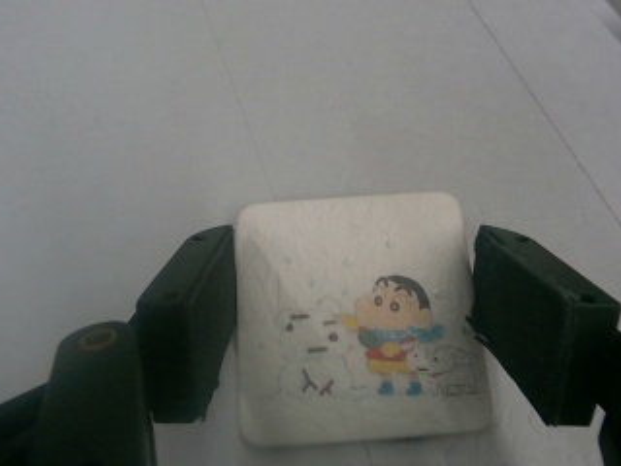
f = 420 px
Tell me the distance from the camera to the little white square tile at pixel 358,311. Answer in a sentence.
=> In camera coordinates, the little white square tile at pixel 358,311 has a depth of 8.6 cm.
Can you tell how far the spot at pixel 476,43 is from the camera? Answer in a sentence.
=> The depth of the spot at pixel 476,43 is 14.5 cm.
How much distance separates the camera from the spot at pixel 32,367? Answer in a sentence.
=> The picture puts the spot at pixel 32,367 at a depth of 10.5 cm.
